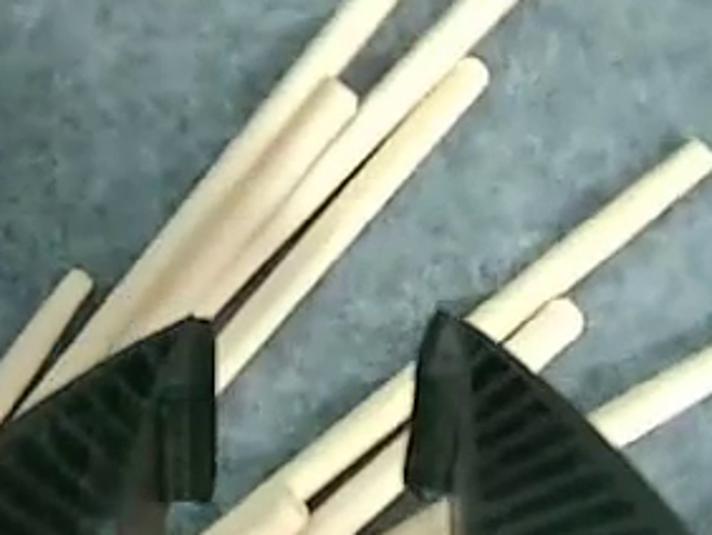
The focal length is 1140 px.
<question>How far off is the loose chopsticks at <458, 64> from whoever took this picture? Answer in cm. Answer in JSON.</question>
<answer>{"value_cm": 15.2}</answer>
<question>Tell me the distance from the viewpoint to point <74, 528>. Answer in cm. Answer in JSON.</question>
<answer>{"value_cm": 9.7}</answer>
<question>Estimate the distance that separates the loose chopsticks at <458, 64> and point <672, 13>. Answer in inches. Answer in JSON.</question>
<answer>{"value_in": 1.1}</answer>
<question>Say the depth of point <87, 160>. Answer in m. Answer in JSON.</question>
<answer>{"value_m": 0.160}</answer>
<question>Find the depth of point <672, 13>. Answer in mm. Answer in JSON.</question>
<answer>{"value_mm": 150}</answer>
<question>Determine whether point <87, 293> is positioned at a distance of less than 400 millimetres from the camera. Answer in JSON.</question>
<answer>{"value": true}</answer>
